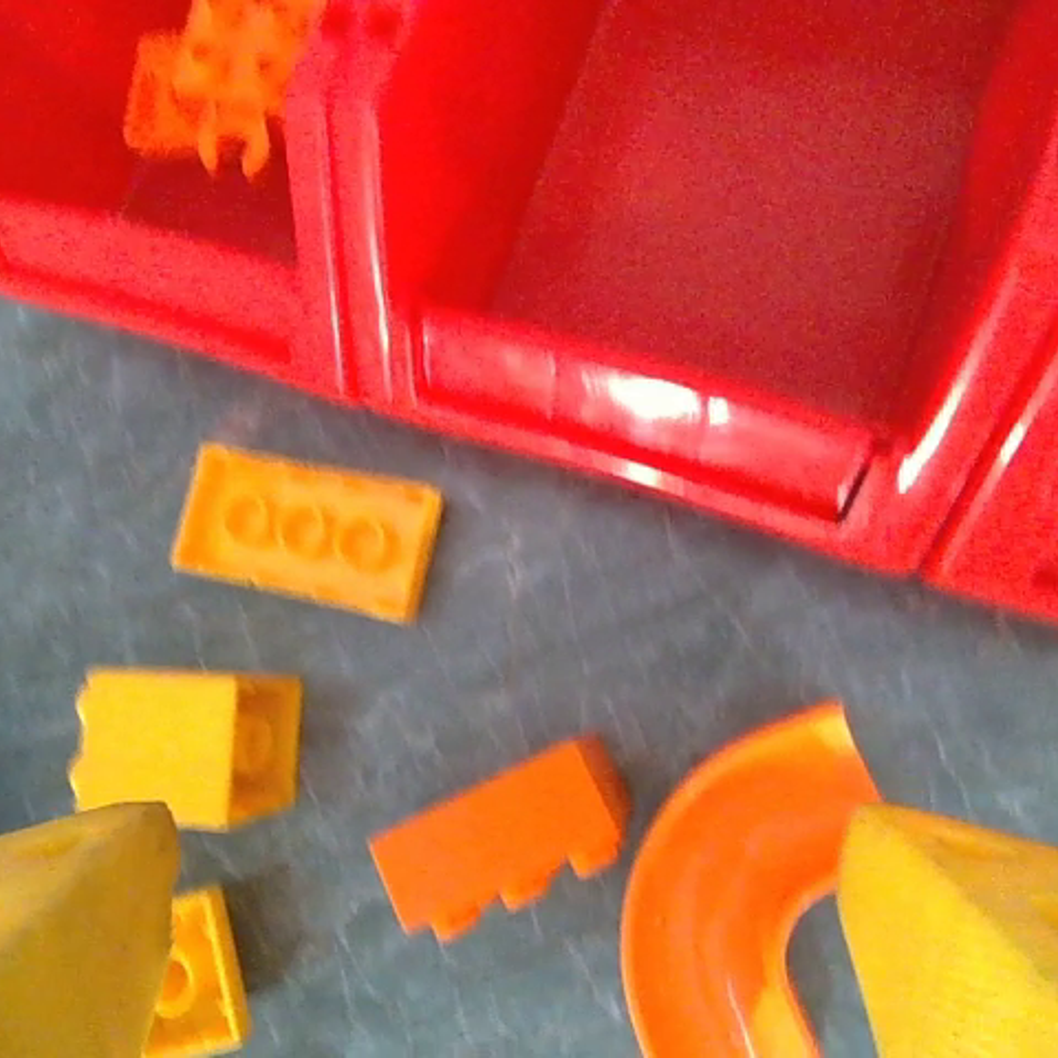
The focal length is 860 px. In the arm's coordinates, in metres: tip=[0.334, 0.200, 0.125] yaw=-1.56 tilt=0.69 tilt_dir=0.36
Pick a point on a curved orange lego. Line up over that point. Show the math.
Curved orange lego: pixel (710, 860)
Where the gripper would land: (636, 763)
Gap right in the image: about 0.016 m
Gap up in the image: about -0.017 m
Image right, in the arm's axes = (cos(yaw), sin(yaw)) = (cos(-1.56), sin(-1.56)) = (0.011, -1.000)
Image up, in the arm's axes = (-sin(yaw), cos(yaw)) = (1.000, 0.011)
Move = gap right * image right + gap up * image up = 0.016 * (0.011, -1.000) + (-0.017) * (1.000, 0.011) = (-0.017, -0.016) m
Goal = tip + move = (0.334, 0.200) + (-0.017, -0.016) = (0.317, 0.184) m
Length of the move = sqrt((-0.017)^2 + (-0.016)^2) = 0.023 m
Lined up before moving (within 0.02 m)? 0.023 >= 0.02, so no
